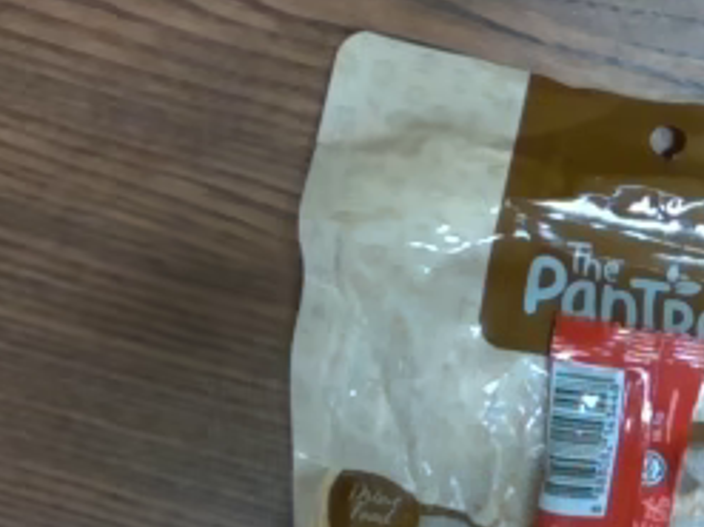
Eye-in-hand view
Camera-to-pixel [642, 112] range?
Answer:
About 20.8 centimeters from the camera.
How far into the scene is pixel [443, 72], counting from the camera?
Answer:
The depth is 21.5 centimeters.
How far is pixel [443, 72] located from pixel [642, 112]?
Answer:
Around 4.6 centimeters.
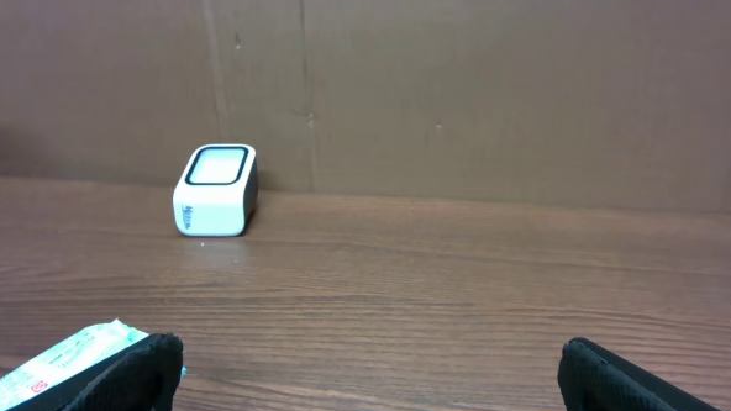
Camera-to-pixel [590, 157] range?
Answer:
About 55.6 centimeters from the camera.
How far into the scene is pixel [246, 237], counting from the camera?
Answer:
The depth is 51.6 centimeters.
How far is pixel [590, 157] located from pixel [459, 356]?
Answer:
Around 38.1 centimeters.
